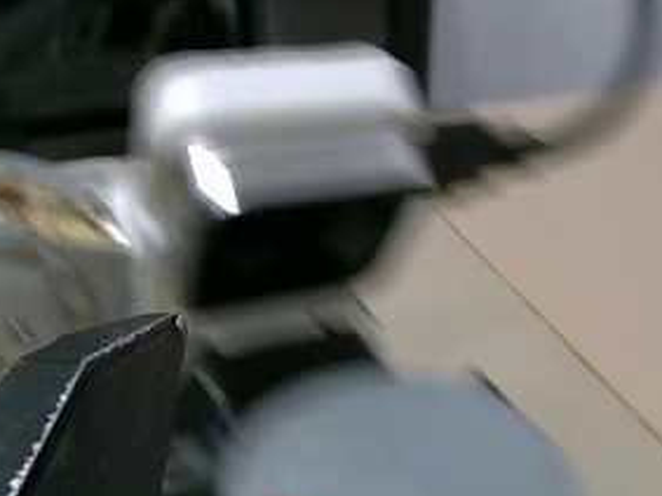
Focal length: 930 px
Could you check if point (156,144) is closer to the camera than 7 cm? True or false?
false

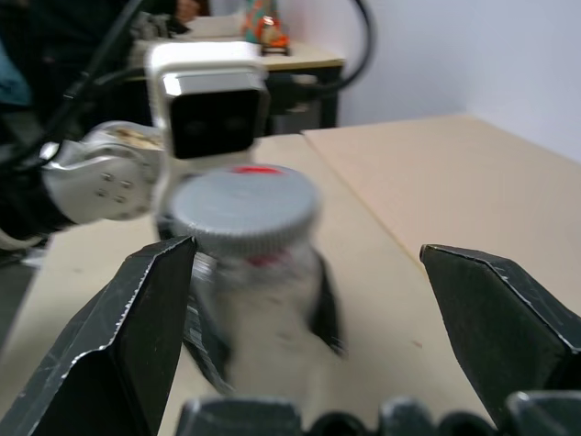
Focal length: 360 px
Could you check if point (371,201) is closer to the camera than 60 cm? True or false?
true

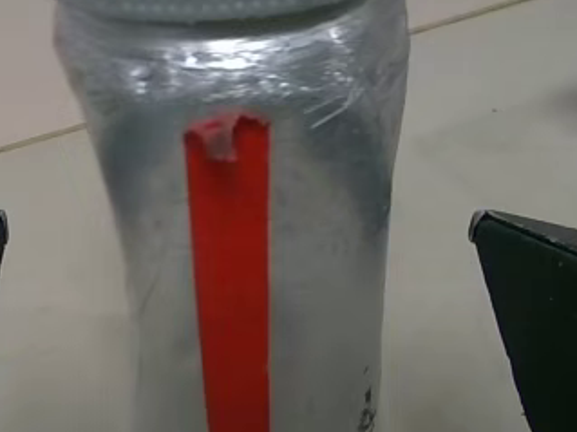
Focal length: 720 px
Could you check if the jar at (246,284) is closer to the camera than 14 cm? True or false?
true

